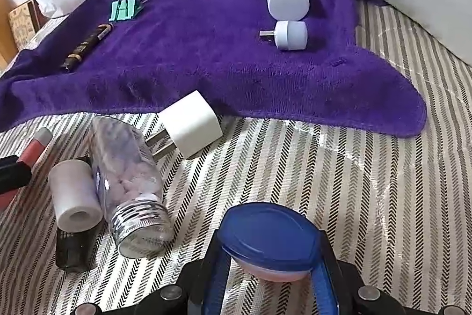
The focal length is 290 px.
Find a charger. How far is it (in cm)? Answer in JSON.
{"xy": [189, 123], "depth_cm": 15.4}
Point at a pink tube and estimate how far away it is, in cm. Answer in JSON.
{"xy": [29, 154], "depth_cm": 16.5}
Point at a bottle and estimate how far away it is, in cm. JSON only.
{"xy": [130, 182], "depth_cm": 13.0}
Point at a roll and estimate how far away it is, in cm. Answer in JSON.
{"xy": [72, 198], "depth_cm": 12.3}
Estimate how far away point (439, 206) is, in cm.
13.9
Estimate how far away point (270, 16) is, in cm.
24.2
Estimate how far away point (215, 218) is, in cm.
14.8
